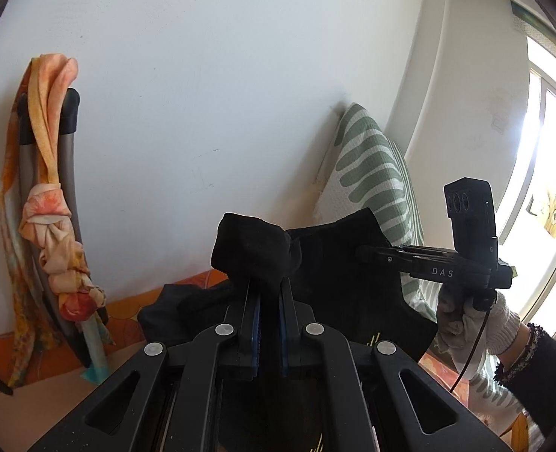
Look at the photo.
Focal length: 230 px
### i need the depth for the surface at (168,256)
33.3 cm

### From where this photo was taken, how far away is the surface at (193,308)?
25.3 cm

### Which is nearer in depth, the surface at (458,269) or the surface at (240,374)?
The surface at (240,374)

### Looking at this photo, would you say the surface at (436,256) is nearer to the camera than the surface at (351,59)? True or false?
True

### How far is the surface at (112,101) from me, looking through this camera?
16.1 cm

### How much distance lies between the surface at (193,308) and the surface at (458,269), point to point?
28.9 cm

